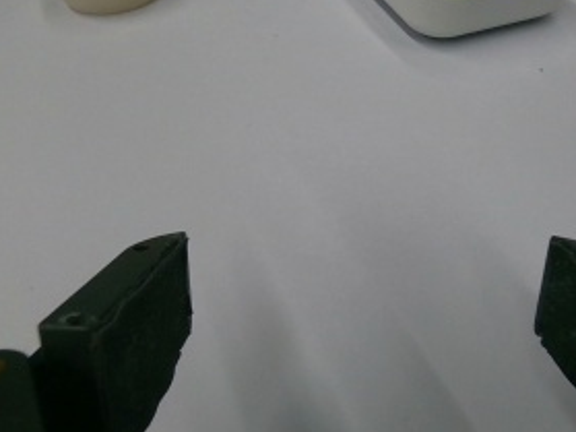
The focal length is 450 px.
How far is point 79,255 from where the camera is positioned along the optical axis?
6.71 inches

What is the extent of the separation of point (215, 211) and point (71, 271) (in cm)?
5.5

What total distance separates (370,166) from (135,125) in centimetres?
11.1

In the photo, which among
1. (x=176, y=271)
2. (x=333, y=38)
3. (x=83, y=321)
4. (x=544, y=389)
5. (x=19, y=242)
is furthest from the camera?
(x=333, y=38)

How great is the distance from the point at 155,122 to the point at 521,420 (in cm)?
18.6

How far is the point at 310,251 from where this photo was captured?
16.2 cm

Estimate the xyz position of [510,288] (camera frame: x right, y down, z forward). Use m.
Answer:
(0.075, 0.024, 0.145)

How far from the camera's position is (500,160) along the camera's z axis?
18.0 centimetres

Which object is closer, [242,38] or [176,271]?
[176,271]

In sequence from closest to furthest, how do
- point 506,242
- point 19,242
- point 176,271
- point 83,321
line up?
point 83,321
point 176,271
point 506,242
point 19,242

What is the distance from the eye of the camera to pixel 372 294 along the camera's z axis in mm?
149

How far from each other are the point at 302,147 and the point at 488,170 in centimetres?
7.8

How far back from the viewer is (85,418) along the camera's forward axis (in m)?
0.066

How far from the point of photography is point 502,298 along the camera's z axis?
0.469 feet

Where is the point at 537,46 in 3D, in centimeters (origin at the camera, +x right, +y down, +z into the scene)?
(13.0, -8.8, 22.5)

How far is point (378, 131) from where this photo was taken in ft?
0.646

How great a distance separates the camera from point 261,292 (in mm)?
153

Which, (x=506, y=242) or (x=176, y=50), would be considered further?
(x=176, y=50)

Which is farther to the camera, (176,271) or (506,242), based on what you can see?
(506,242)

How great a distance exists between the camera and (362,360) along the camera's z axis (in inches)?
5.34

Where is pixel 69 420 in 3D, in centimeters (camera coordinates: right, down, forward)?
(-3.1, 2.9, 6.6)

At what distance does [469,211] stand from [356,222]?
0.043 m

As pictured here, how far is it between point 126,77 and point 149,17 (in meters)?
0.059
